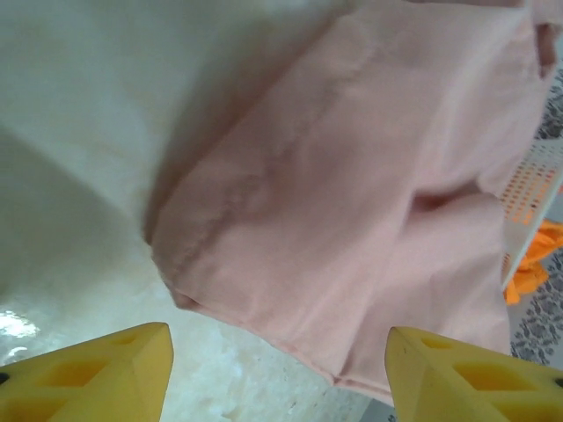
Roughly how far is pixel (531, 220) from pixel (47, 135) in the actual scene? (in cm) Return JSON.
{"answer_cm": 60}
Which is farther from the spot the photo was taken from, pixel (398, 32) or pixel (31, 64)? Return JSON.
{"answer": "pixel (398, 32)"}
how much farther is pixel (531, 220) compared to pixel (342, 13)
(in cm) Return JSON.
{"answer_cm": 35}
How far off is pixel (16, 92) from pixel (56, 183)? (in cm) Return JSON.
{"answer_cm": 2}
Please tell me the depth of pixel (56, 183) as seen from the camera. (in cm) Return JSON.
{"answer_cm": 9}
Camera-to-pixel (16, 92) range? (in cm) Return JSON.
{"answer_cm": 7}
